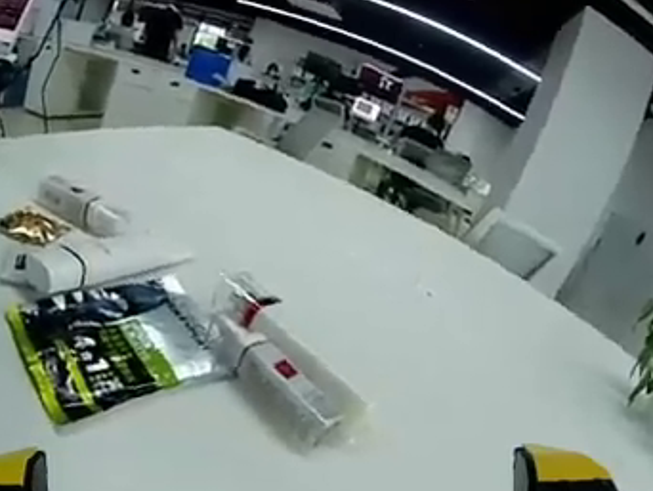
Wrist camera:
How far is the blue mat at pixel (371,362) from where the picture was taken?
not in view
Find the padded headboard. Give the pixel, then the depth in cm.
no padded headboard in view
In this picture, how far from the camera is pixel (218,350)?
30 cm
Locate a green pouch and estimate the distance from the camera (cm).
(105,348), 24 cm
